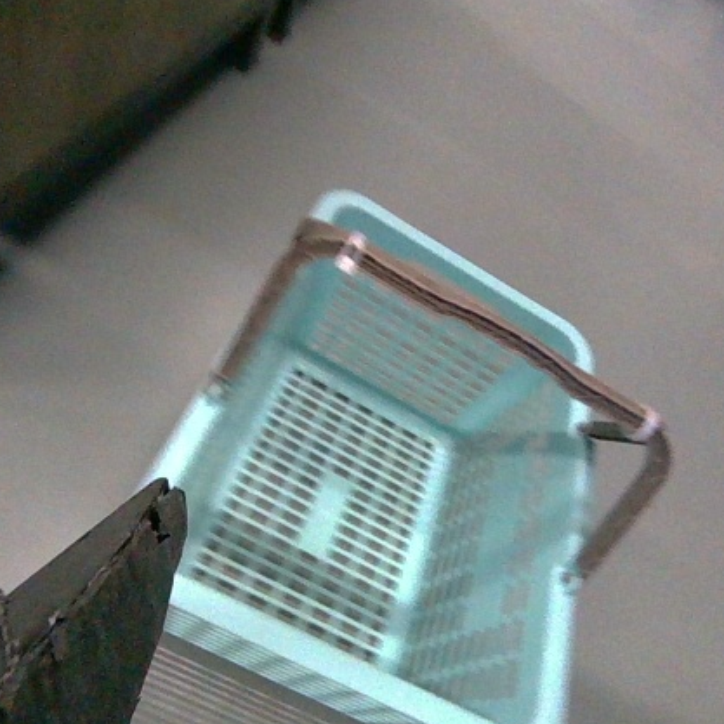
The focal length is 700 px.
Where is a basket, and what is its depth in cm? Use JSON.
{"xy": [379, 460], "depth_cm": 72.1}
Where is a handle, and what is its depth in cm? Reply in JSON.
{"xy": [322, 240], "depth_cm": 40.0}
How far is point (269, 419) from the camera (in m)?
0.691
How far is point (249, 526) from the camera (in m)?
0.628
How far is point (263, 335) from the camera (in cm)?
42.5
